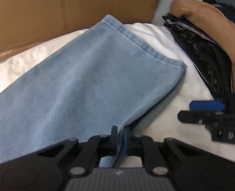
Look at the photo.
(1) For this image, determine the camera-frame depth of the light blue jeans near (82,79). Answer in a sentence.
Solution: The light blue jeans near (82,79) appear at a camera distance of 22.4 cm.
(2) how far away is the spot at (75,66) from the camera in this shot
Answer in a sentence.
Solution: The distance from the camera to the spot at (75,66) comes out to 23.4 cm.
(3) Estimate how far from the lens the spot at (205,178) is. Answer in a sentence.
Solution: The distance from the camera to the spot at (205,178) comes out to 4.6 cm.
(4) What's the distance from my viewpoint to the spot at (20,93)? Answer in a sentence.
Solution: Looking through the camera, the spot at (20,93) is about 19.9 cm away.
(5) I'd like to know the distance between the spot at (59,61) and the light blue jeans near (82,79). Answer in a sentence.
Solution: The direct distance between the spot at (59,61) and the light blue jeans near (82,79) works out to 6.4 cm.
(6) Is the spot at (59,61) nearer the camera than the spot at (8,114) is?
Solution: Nope.
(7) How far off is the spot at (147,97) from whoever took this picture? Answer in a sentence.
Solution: The spot at (147,97) sits 21.7 cm from the camera.
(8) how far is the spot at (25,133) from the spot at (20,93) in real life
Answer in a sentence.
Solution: The distance of the spot at (20,93) from the spot at (25,133) is about 7.1 cm.
